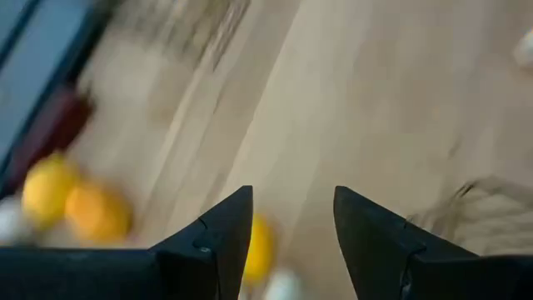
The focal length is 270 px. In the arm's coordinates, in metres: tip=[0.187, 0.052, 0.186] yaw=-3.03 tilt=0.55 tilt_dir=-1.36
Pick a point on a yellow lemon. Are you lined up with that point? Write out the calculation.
Yellow lemon: pixel (52, 177)
Where the gripper would land: (289, 205)
Offset right in the image ≈ -0.252 m
Offset up in the image ≈ 0.029 m
Image right, in the arm's axes = (cos(yaw), sin(yaw)) = (cos(-3.03), sin(-3.03)) = (-0.994, -0.111)
Image up, in the arm's axes = (-sin(yaw), cos(yaw)) = (0.111, -0.994)
Move = offset right · image right + offset up · image up = -0.252 · (-0.994, -0.111) + 0.029 · (0.111, -0.994) = (0.254, -0.001) m
Target = tip + move = (0.187, 0.052) + (0.254, -0.001) = (0.441, 0.051) m
Distance to move = √(0.254² + (-0.001)²) = 0.254 m
Lined up (within 0.02 m)? 0.254 ≥ 0.02, so no
